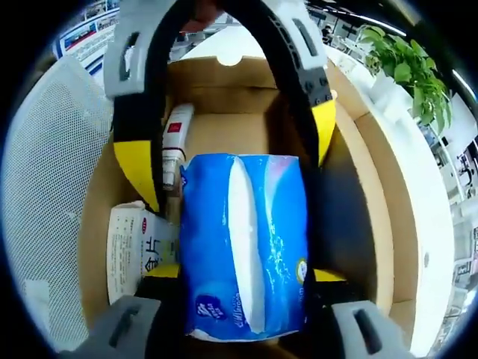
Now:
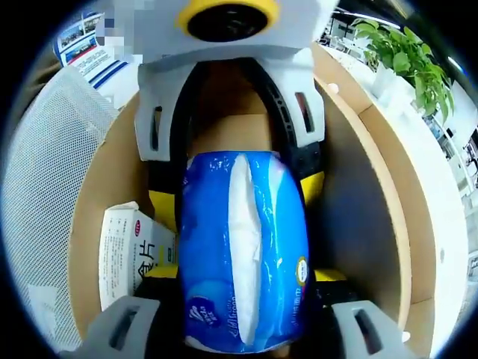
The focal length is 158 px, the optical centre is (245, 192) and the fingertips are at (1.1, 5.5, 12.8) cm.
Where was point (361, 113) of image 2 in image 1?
[357, 119]
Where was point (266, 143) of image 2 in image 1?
[263, 144]
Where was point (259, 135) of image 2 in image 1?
[257, 136]
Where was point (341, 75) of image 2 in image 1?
[341, 83]
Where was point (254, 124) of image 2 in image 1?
[252, 124]
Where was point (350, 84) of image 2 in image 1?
[349, 91]
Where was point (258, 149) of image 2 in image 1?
[256, 153]
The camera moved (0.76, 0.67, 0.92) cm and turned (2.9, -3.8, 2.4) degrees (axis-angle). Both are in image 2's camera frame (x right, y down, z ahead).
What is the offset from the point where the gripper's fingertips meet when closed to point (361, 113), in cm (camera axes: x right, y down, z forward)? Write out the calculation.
Same point in image 1: (357, 119)
Lens distortion: too large to triangulate
Depth ≈ 17.7 cm
Right of the camera ≈ 18.3 cm
Down from the camera ≈ -12.7 cm
From the fingertips = (right, down, depth) - fingertips = (18.3, -12.7, 17.7) - (1.1, 5.5, 12.8) = (17.2, -18.2, 4.9) cm
Between the fingers? no
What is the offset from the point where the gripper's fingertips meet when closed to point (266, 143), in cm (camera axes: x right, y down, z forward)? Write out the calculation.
Same point in image 1: (263, 144)
Lens distortion: small
Without the rotation = (263, 144) rotated by (-2.9, 3.8, -2.4) degrees = (272, 151)
Shift in y = 151 - 143 = 8 px, too small to triangulate
Depth ≈ 17.5 cm
Right of the camera ≈ 2.3 cm
Down from the camera ≈ -5.7 cm
From the fingertips = (right, down, depth) - fingertips = (2.3, -5.7, 17.5) - (1.1, 5.5, 12.8) = (1.2, -11.2, 4.7) cm
Between the fingers? no
